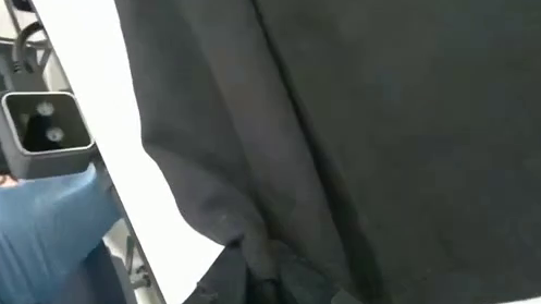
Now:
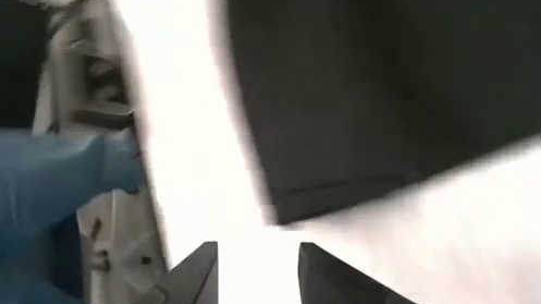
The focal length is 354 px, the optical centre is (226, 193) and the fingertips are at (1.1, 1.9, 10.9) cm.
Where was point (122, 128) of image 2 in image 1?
[87, 164]
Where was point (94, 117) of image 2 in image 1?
[52, 157]
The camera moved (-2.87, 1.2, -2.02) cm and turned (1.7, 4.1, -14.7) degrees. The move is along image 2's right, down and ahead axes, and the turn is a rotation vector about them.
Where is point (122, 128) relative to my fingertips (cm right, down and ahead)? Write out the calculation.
Match in image 1: (87, 164)
Lens distortion: small
Without the rotation = (87, 164) rotated by (-1.7, -4.1, 14.7) degrees = (69, 135)
Shift in x = 69 - 122 = -53 px
Pixels from centre = 69 - 226 = -157 px
Depth = (focal length * move right - pixels from centre * move ahead) / shift = (354 * (-2.87) - (-157) * (-2.02)) / (-53) = (-1015.98 - 317.14) / (-53) = -1333.12 / (-53) = 25.2 cm
Right of the camera = (x - centre x) * depth / focal length = (122 - 226) * 25.2 / 354 = -7.4 cm
Down from the camera = (y - centre y) * depth / focal length = (128 - 193) * 25.2 / 354 = -4.6 cm
Offset = (right, down, depth) - fingertips = (-7.4, -4.6, 25.2) - (1.1, 1.9, 10.9) = (-8.5, -6.5, 14.3) cm
If I closed now, would that point be between the fingertips? no
